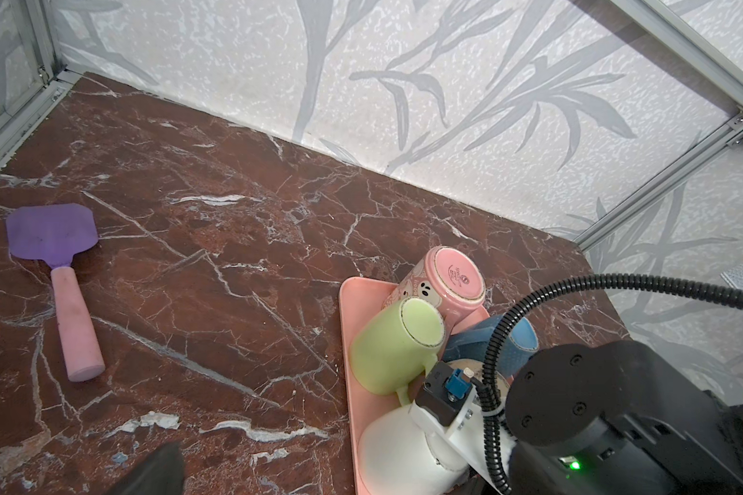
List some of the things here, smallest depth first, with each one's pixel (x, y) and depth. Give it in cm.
1. purple spatula: [53, 234], 32.2 cm
2. green mug: [404, 340], 33.0 cm
3. pink mug: [446, 278], 37.5 cm

